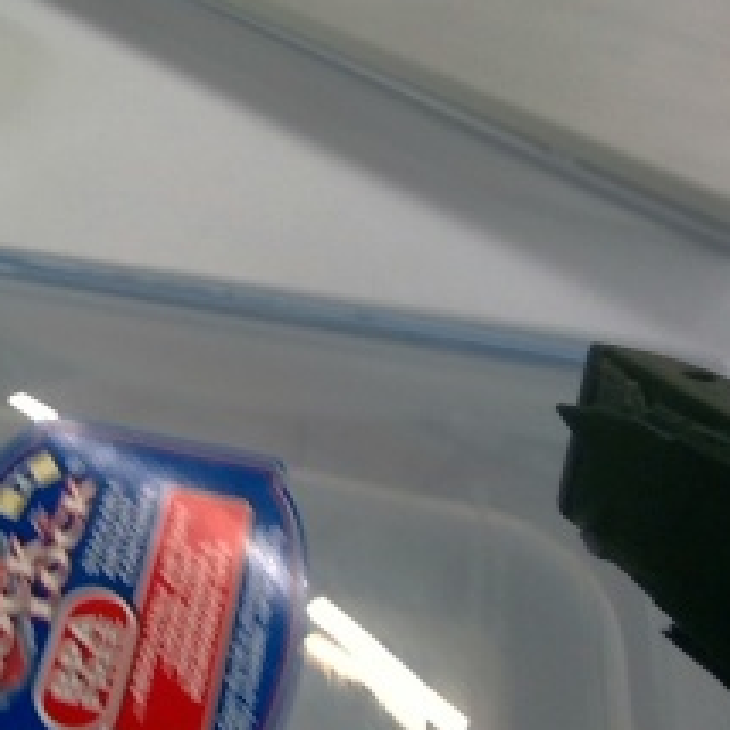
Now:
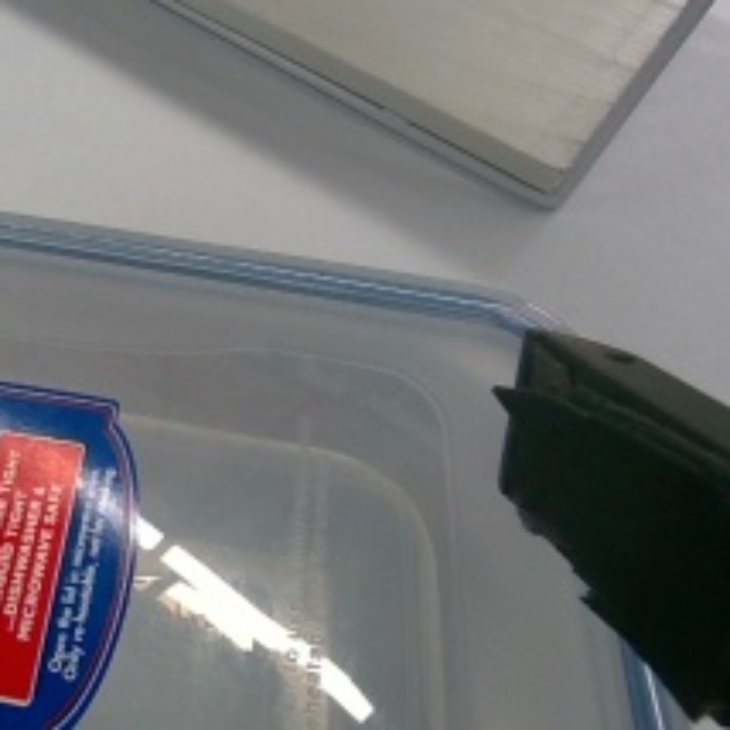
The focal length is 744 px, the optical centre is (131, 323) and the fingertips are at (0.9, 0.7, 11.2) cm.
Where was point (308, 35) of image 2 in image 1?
[468, 78]
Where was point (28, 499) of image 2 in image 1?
[197, 557]
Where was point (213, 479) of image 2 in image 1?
[383, 542]
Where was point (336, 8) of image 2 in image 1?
[497, 48]
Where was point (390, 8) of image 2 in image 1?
[558, 44]
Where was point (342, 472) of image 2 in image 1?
[520, 540]
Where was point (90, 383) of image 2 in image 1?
[256, 441]
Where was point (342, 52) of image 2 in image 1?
[506, 94]
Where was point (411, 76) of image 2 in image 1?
[582, 115]
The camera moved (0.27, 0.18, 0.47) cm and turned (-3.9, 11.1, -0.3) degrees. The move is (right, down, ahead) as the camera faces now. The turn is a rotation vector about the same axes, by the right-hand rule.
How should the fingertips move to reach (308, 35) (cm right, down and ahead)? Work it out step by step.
In image 1: (468, 78)
Lens distortion: small
Without the rotation = (468, 78) rotated by (3.9, -11.1, 0.3) degrees = (314, 40)
Disparity in x = 314 - 308 = 6 px, too small to triangulate
Depth ~ 26.4 cm
Right of the camera = (x - centre x) * depth / focal length = (308 - 131) * 26.4 / 744 = 6.3 cm
Down from the camera = (y - centre y) * depth / focal length = (35 - 323) * 26.4 / 744 = -10.2 cm
From the fingertips = (right, down, depth) - fingertips = (6.3, -10.2, 26.4) - (0.9, 0.7, 11.2) = (5.4, -10.9, 15.2) cm
Between the fingers? no
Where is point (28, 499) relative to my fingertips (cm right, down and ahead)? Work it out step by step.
In image 1: (197, 557)
Lens distortion: small
Without the rotation = (197, 557) rotated by (3.9, -11.1, 0.3) degrees = (51, 503)
Disparity in x = 51 - 28 = 23 px
Pixels from centre = 51 - 131 = -80 px
Depth = (focal length * move right - pixels from centre * move ahead) / disparity = (744 * 0.27 - (-80) * 0.47) / 23 = (200.88 - (-37.6)) / 23 = 238.48 / 23 = 10.4 cm
Right of the camera = (x - centre x) * depth / focal length = (28 - 131) * 10.4 / 744 = -1.4 cm
Down from the camera = (y - centre y) * depth / focal length = (499 - 323) * 10.4 / 744 = 2.5 cm
From the fingertips = (right, down, depth) - fingertips = (-1.4, 2.5, 10.4) - (0.9, 0.7, 11.2) = (-2.3, 1.8, -0.8) cm
Between the fingers? maybe
